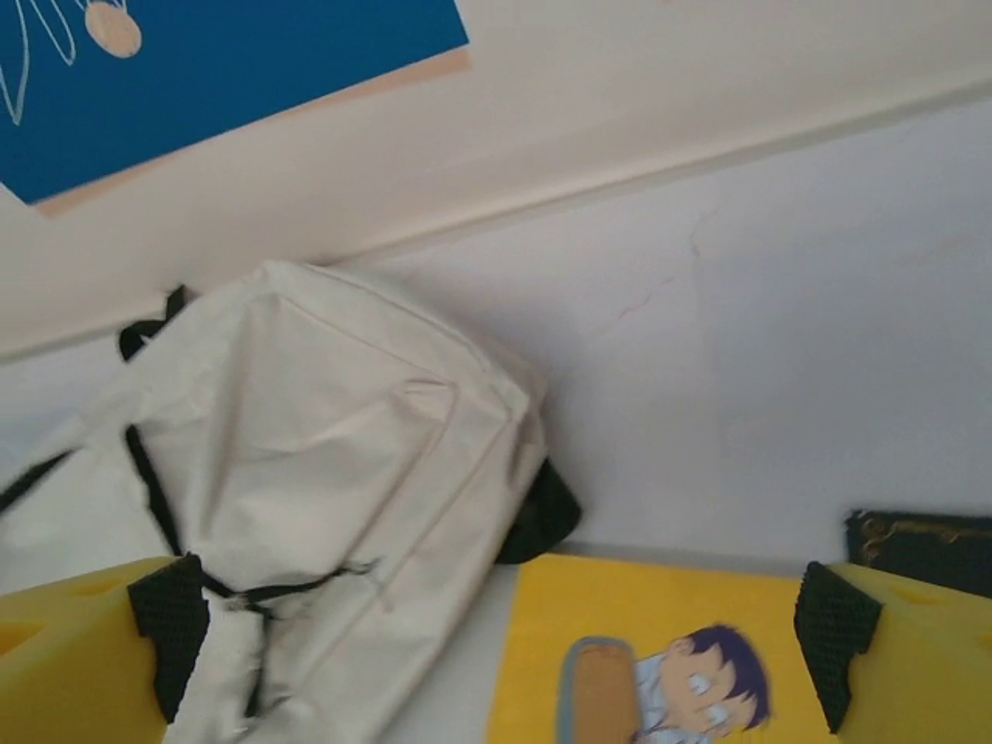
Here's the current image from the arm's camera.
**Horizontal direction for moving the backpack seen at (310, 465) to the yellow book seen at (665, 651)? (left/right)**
right

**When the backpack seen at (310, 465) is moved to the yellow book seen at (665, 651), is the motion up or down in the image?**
down

